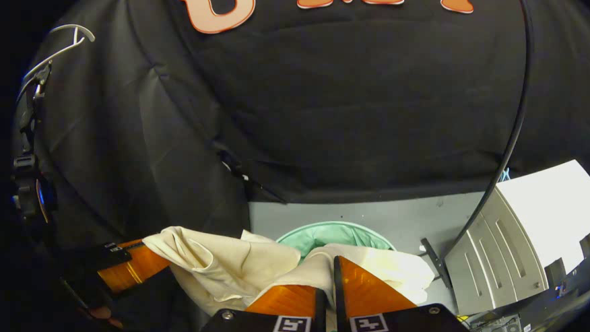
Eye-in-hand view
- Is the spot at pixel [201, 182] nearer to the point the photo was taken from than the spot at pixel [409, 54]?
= no
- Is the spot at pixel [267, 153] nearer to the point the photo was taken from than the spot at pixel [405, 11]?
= no
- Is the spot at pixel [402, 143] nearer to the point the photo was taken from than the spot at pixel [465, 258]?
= no
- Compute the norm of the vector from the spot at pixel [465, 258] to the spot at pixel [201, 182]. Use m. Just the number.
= 1.210
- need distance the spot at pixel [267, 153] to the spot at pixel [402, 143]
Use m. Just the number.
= 0.620
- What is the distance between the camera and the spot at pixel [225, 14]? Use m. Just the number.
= 0.568
